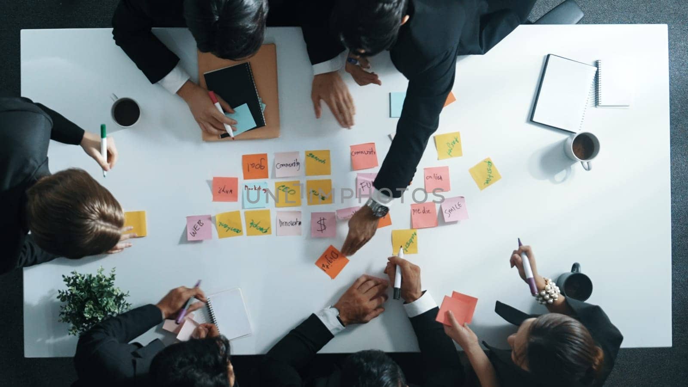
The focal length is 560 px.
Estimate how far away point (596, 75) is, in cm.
158.3
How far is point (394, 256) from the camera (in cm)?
156.3
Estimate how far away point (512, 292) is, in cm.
158.8
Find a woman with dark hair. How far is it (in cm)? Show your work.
Position in the image: (545, 341)
Edge pixels: (449, 335), (622, 339)
Size in the image = √((622 - 449)² + (339 - 335)²) = 173 px
Physical size ≈ 46.1 cm
Depth = focal length · physical size / size in the image = 560 · 46.1 / 173 = 149.2 cm
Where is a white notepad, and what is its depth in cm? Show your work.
Position in the image: (563, 93)
Edge pixels: (554, 127), (573, 60)
Size in the image = √((573 - 554)² + (127 - 60)²) = 70 px
Physical size ≈ 19.5 cm
Depth = focal length · physical size / size in the image = 560 · 19.5 / 70 = 156.0 cm
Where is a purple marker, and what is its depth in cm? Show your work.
Position in the image: (528, 271)
Edge pixels: (518, 238), (535, 295)
Size in the image = √((535 - 518)² + (295 - 238)²) = 59 px
Physical size ≈ 16.0 cm
Depth = focal length · physical size / size in the image = 560 · 16.0 / 59 = 151.9 cm
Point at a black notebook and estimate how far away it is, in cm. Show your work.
Position in the image: (237, 89)
Edge pixels: (216, 69), (264, 115)
Size in the image = √((264 - 216)² + (115 - 69)²) = 66 px
Physical size ≈ 18.5 cm
Depth = focal length · physical size / size in the image = 560 · 18.5 / 66 = 157.0 cm
